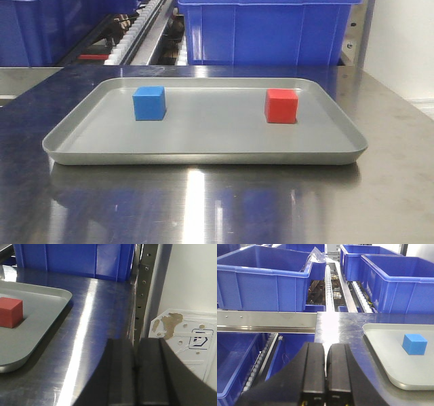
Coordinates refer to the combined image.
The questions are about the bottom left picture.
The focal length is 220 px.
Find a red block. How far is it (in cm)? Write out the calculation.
Position in the image: (7, 312)
Edges: (7, 297), (7, 327)
Apparent size = 327 - 297 = 30 px
True size: about 4.9 cm
Distance = focal length * true size / apparent size = 220 * 4.9 / 30 = 35.9 cm
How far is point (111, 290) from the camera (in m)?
0.557
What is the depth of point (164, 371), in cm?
8.8
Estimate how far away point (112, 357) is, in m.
0.096
